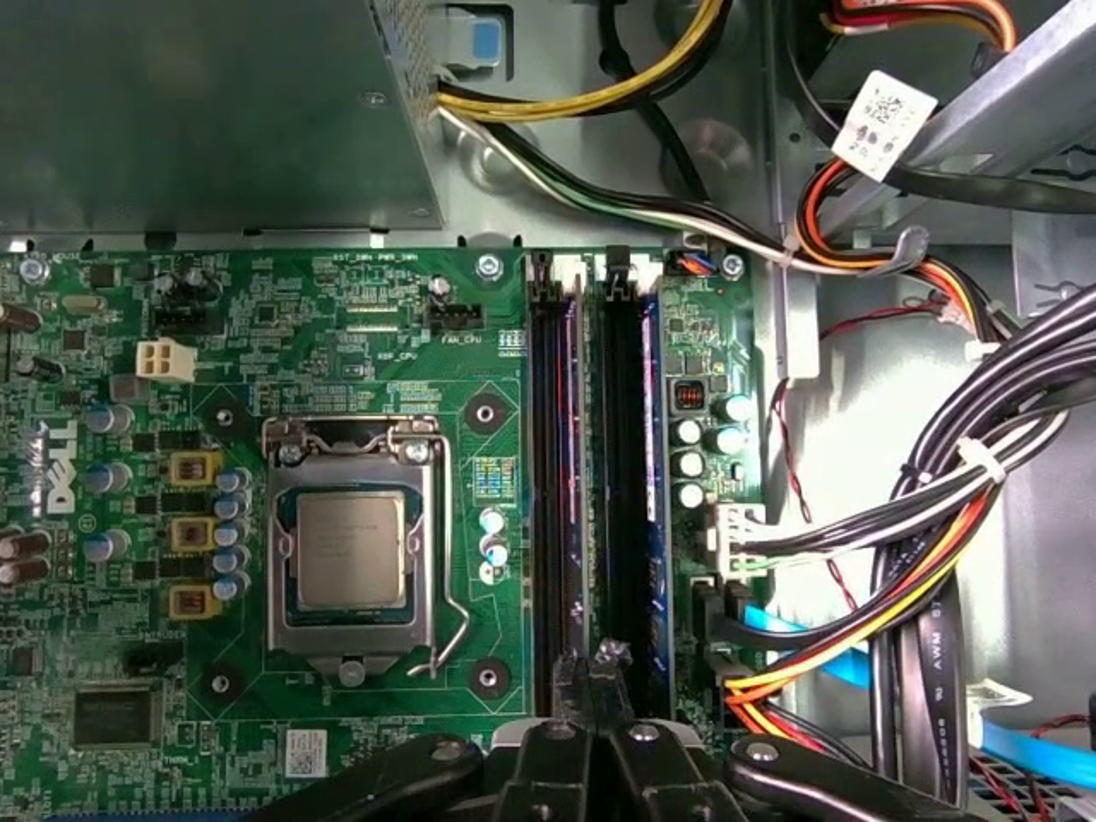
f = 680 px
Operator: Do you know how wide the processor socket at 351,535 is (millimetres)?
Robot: ~29 mm
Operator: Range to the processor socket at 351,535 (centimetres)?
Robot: ~18.9 cm
